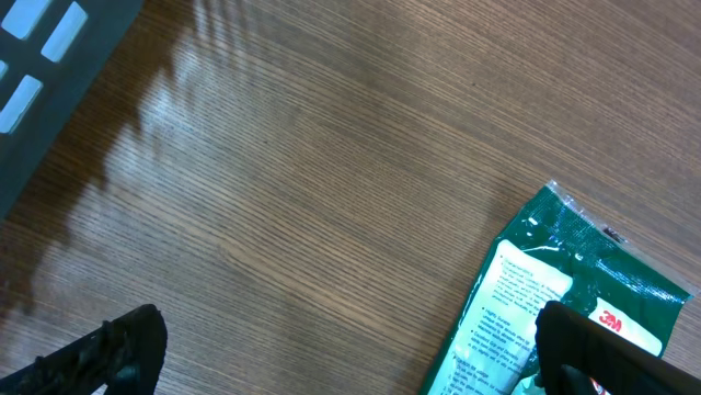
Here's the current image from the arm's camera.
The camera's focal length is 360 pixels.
left or right of the jaws: the green packet
Format: JSON
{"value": "right"}
What is the depth gap between the gripper fingertips and the green packet, along the approach direction only (cm)? Format: JSON
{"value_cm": 11.5}
